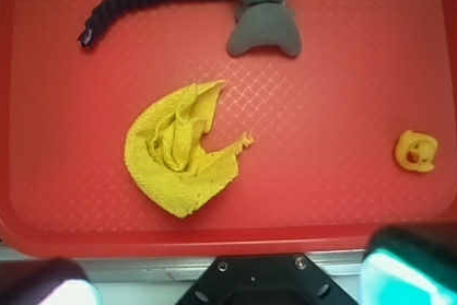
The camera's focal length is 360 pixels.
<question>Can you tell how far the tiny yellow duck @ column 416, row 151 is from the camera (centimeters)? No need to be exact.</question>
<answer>29 centimetres.</answer>
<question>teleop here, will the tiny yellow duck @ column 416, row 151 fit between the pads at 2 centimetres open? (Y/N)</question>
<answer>N.</answer>
